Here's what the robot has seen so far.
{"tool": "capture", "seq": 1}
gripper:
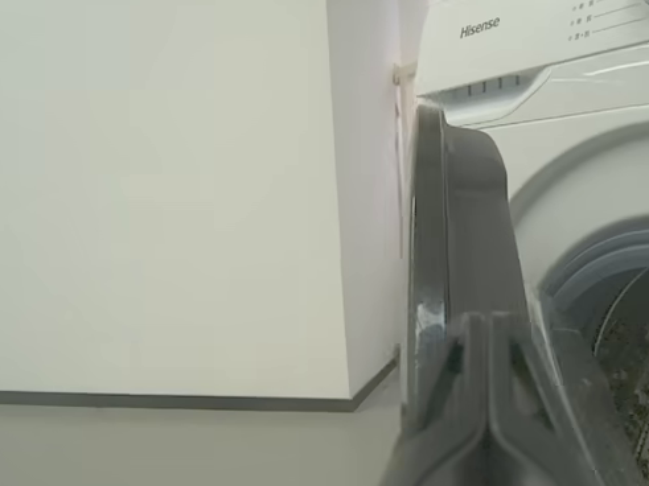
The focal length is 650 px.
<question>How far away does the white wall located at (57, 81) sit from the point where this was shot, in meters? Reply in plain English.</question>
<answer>The camera is 2.12 metres from the white wall located at (57, 81).</answer>
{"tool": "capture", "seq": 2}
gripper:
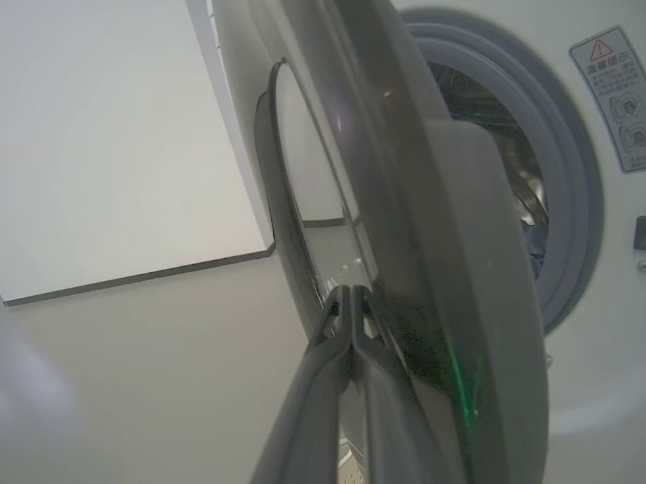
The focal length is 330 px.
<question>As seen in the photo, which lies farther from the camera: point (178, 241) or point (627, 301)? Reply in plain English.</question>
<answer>Point (178, 241) lies farther out.</answer>
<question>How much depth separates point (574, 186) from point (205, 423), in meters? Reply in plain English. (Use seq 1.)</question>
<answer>Point (205, 423) is farther by 1.62 metres.</answer>
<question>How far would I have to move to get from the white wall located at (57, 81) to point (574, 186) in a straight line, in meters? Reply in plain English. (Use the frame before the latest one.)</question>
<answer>1.95 metres or so.</answer>
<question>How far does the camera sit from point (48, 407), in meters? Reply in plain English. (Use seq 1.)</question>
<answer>The camera is 2.31 metres from point (48, 407).</answer>
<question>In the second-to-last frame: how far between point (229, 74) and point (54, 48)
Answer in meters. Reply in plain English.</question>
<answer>About 0.54 metres, straight-line.</answer>
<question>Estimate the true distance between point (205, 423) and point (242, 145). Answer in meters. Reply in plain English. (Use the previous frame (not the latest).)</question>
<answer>Close to 0.85 metres.</answer>
